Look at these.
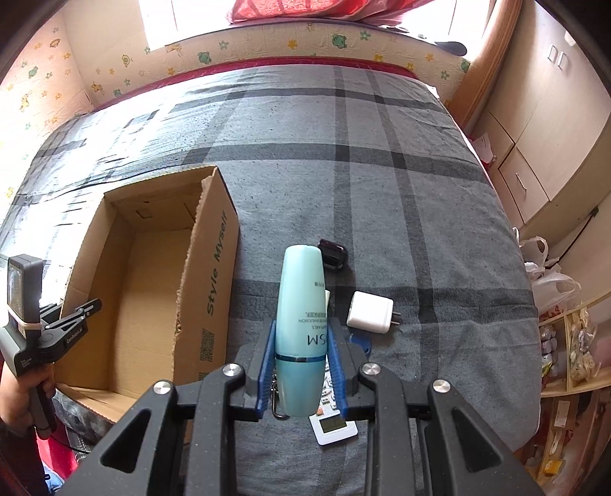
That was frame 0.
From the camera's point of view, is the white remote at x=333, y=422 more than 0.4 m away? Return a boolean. False
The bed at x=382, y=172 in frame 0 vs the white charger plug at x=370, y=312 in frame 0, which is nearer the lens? The white charger plug.
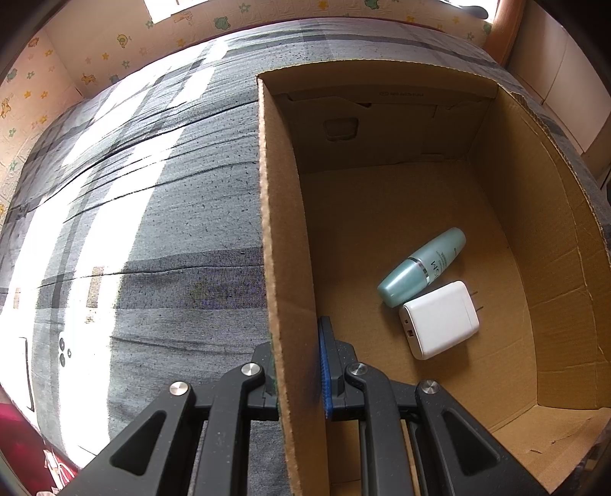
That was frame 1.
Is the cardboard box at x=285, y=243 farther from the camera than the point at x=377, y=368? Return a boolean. False
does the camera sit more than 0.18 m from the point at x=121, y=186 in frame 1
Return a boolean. True
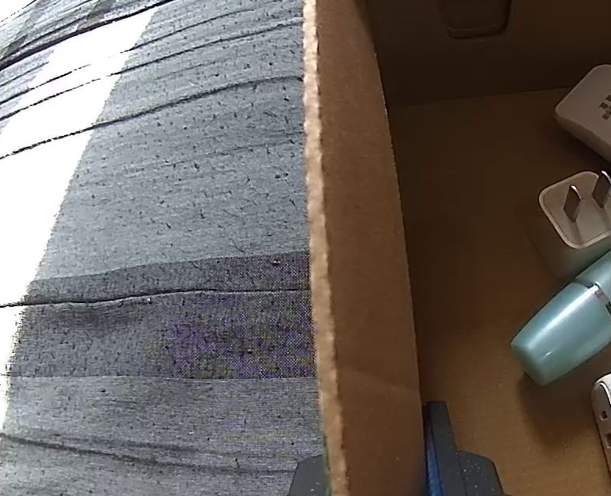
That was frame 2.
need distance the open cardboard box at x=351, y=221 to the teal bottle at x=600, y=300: 0.099 m.
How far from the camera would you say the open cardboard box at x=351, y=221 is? 0.087 m.
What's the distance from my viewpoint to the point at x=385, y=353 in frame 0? 0.261 m.
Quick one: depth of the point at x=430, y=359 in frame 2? 0.165 m.
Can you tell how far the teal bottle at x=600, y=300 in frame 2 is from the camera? 0.133 m.
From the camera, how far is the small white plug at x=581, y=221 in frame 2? 0.143 m.
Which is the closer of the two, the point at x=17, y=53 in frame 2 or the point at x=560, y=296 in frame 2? The point at x=560, y=296 in frame 2.
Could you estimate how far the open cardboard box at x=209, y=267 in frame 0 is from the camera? 0.230 m.
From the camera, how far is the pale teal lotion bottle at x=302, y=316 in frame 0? 0.105 m.
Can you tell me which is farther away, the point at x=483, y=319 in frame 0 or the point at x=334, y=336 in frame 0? The point at x=483, y=319 in frame 0.
